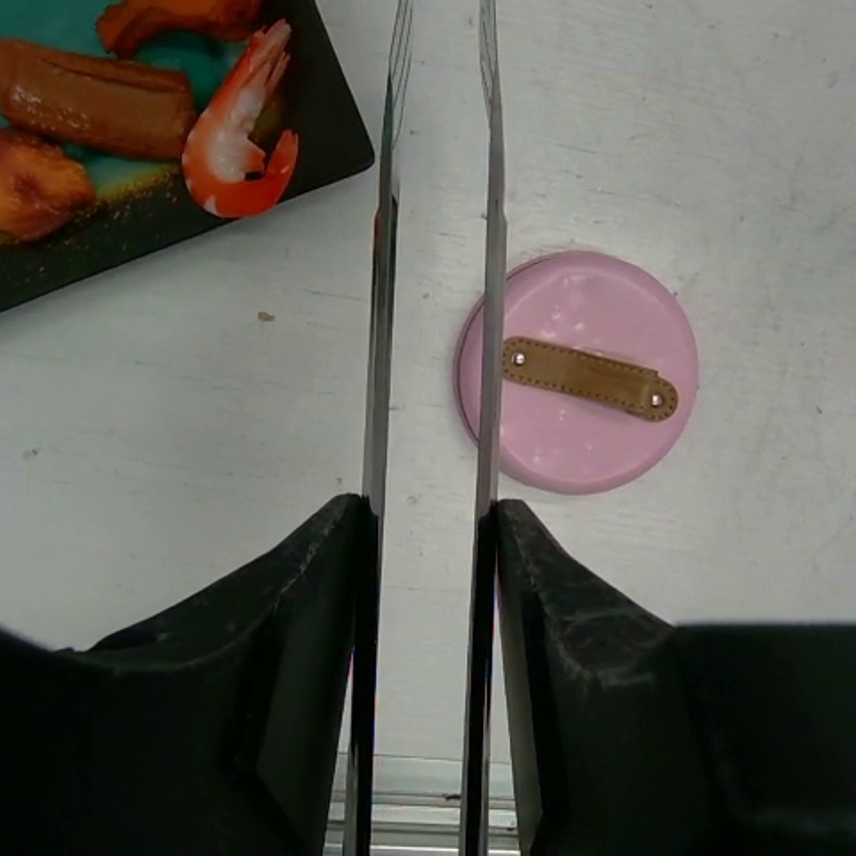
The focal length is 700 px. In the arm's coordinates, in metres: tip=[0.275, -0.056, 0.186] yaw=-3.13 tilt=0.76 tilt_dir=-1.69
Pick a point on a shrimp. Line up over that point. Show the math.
Shrimp: at (220, 156)
Spot straight below the gripper: (400, 420)
Gap right in the image ≈ -0.068 m
Gap up in the image ≈ 0.106 m
Image right, in the arm's axes = (cos(yaw), sin(yaw)) = (cos(-3.13), sin(-3.13)) = (-1.000, -0.012)
Image up, in the arm's axes = (-sin(yaw), cos(yaw)) = (0.012, -1.000)
Move = gap right * image right + gap up * image up = -0.068 * (-1.000, -0.012) + 0.106 * (0.012, -1.000) = (0.069, -0.105) m
Goal = tip + move = (0.275, -0.056) + (0.069, -0.105) = (0.344, -0.161) m
Length of the move = sqrt(0.069^2 + (-0.105)^2) = 0.126 m
Lined up before the move (within 0.02 m)? 0.126 >= 0.02, so no
